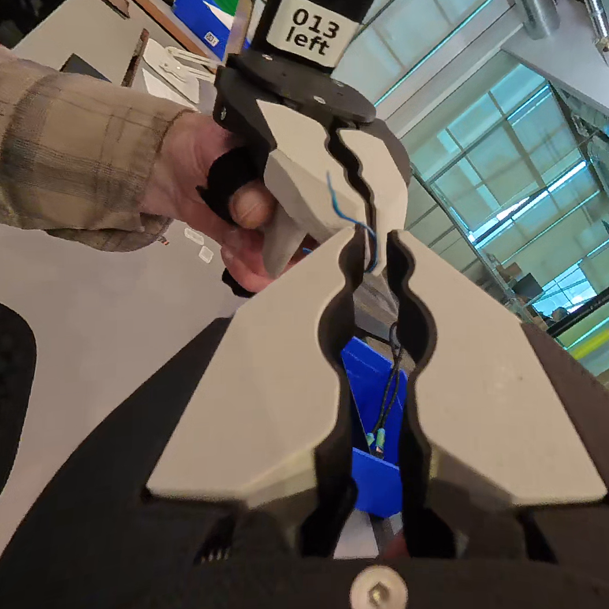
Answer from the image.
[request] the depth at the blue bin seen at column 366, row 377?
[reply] 74 centimeters.
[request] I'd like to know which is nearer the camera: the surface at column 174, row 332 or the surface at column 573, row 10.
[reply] The surface at column 174, row 332.
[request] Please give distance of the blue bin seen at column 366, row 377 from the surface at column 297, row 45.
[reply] 57 centimeters.
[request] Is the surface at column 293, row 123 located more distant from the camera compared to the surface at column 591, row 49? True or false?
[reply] False.
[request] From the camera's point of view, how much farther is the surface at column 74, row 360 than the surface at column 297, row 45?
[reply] 22 centimeters.
